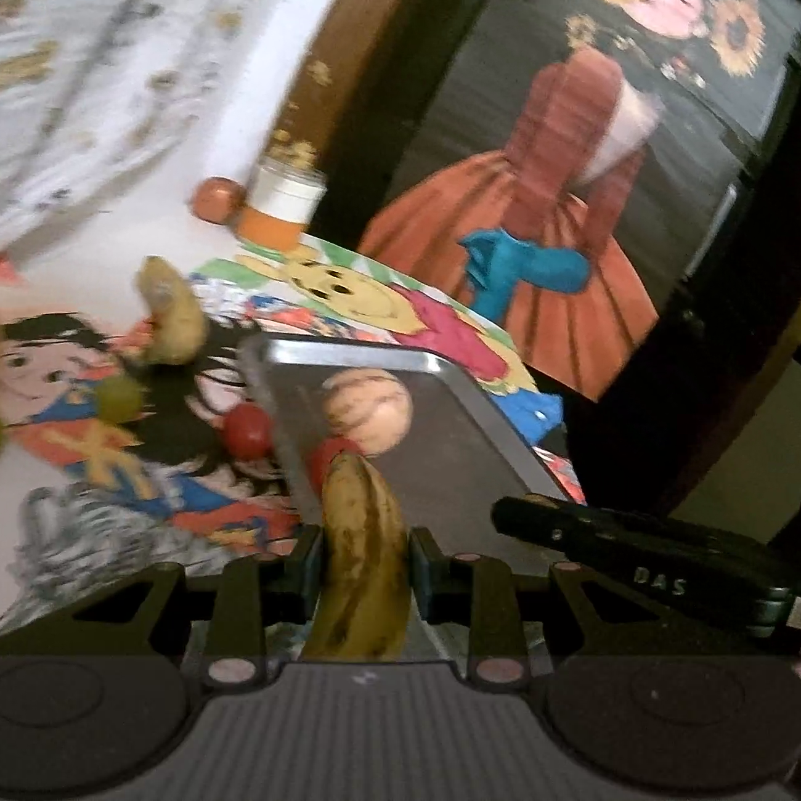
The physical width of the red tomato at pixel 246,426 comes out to 25 mm.
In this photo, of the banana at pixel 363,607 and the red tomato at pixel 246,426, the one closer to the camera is the banana.
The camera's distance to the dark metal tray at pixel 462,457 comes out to 317 mm.
